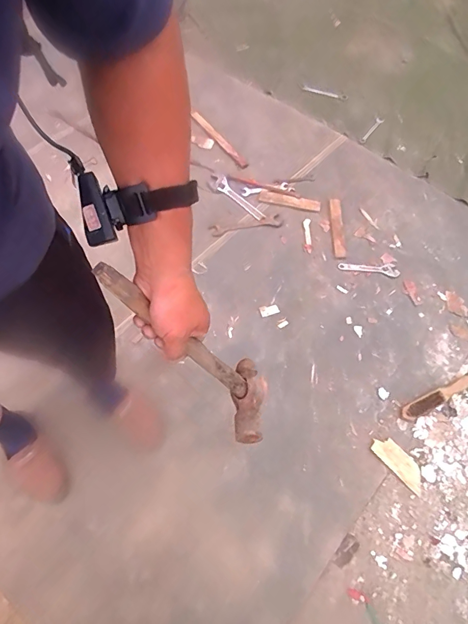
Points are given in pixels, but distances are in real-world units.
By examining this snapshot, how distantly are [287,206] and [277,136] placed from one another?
0.358 metres

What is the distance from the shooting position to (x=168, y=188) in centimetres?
39.1

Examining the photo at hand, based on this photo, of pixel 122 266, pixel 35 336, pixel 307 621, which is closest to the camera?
pixel 35 336

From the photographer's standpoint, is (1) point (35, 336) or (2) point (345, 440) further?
(2) point (345, 440)

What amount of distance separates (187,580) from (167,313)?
0.742 metres

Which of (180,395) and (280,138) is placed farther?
(280,138)

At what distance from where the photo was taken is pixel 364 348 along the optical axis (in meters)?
1.179

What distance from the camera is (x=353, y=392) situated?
1.109 meters

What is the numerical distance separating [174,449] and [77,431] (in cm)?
25.0

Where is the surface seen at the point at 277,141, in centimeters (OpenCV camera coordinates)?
(16.9, -66.8, 159.2)

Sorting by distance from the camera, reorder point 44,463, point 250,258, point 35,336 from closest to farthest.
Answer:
point 35,336 < point 44,463 < point 250,258

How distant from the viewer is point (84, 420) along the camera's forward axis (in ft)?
3.375

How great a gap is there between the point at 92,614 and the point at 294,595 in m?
0.437

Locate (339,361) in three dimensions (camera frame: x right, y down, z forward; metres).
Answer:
(0.301, 0.141, 1.155)

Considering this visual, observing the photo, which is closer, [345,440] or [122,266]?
[345,440]

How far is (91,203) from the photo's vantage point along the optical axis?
40.4cm

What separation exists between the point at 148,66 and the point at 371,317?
1.049m

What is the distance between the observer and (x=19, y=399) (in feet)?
3.351

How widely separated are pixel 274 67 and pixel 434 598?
6.735 ft

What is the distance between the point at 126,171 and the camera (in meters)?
0.380

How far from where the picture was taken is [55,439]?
101.5 centimetres

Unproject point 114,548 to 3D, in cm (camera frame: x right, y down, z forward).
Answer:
(-27.4, 54.1, 92.9)

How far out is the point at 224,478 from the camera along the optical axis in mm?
973
